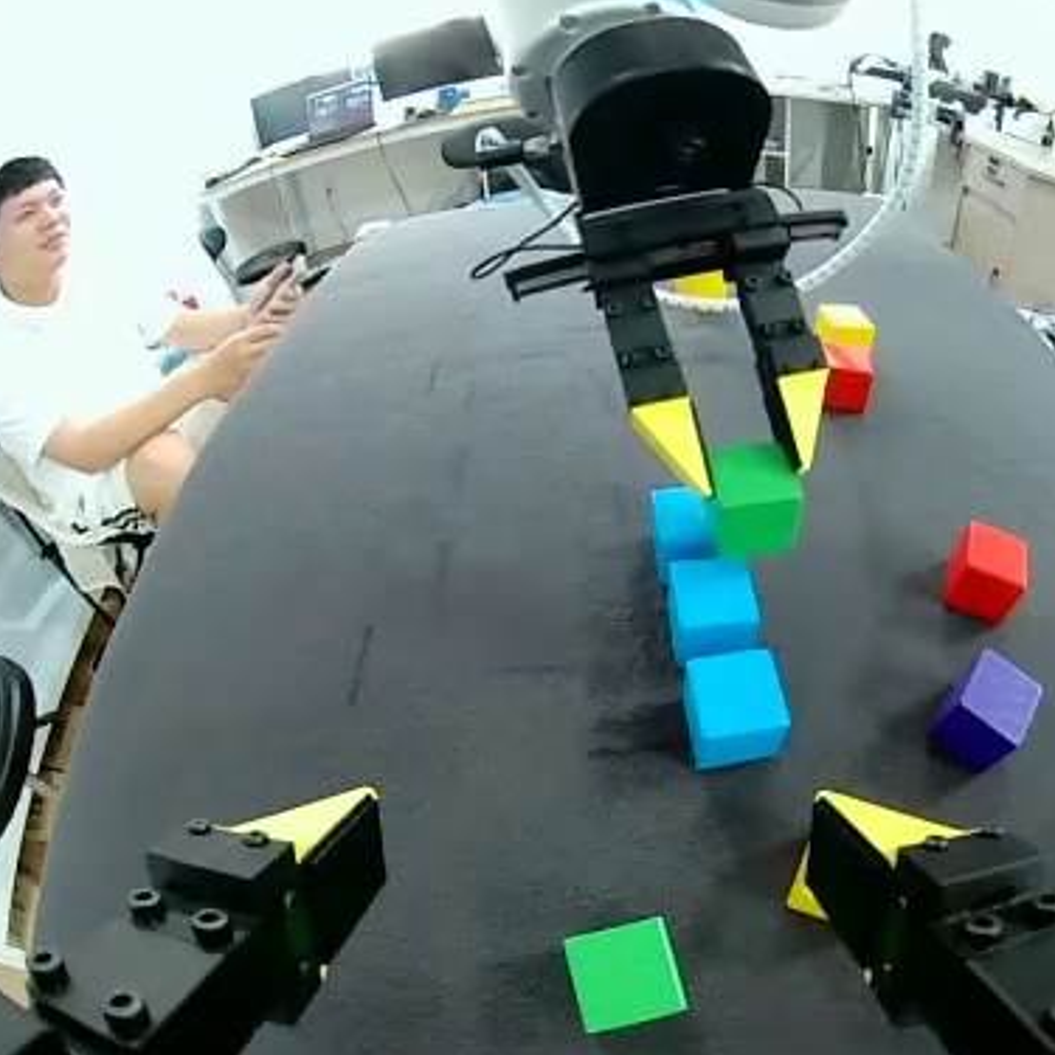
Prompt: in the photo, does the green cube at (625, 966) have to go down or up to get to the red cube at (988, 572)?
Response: up

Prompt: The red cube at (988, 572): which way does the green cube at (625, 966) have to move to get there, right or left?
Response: right

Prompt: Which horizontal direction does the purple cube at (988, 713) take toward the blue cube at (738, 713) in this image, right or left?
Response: left

